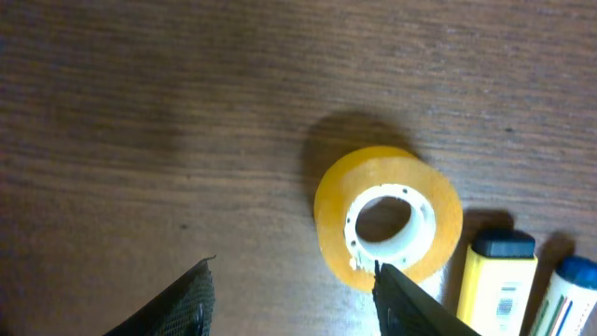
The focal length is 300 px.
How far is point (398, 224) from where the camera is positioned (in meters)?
0.131

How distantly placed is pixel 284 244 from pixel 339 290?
36mm

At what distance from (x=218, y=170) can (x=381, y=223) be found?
2.89 inches

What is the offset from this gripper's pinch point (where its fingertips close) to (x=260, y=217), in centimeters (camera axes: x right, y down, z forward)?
(-1.5, -1.3, 3.7)

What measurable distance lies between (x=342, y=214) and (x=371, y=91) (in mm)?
48

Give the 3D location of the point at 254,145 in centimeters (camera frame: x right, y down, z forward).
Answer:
(-1.7, -0.9, 12.3)

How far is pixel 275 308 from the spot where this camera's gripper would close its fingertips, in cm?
6.1

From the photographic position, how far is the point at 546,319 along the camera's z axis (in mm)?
135

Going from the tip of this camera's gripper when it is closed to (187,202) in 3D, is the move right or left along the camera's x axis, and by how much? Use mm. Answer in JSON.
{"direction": "left", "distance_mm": 46}

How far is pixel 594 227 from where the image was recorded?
0.435ft

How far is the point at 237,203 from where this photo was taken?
13.0cm

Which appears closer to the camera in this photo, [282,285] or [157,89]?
[157,89]

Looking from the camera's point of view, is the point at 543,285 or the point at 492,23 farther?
the point at 543,285

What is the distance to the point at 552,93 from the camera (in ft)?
0.382

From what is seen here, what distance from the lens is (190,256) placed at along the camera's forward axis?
13.7 cm

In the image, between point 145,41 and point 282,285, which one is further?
point 282,285

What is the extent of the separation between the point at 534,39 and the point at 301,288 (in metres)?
0.138

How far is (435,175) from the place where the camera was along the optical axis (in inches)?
4.35

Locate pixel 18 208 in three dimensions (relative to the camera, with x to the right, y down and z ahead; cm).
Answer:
(-12.1, 1.8, 13.1)

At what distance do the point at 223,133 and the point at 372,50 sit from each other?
0.066m

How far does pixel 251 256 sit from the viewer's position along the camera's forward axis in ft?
0.449

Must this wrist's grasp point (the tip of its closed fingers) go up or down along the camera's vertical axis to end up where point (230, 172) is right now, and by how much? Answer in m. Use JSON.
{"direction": "up", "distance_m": 0.033}

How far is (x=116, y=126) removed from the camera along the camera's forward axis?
121 mm

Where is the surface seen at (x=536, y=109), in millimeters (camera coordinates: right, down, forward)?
(95, -23, 118)

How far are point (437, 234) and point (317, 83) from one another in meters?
0.073
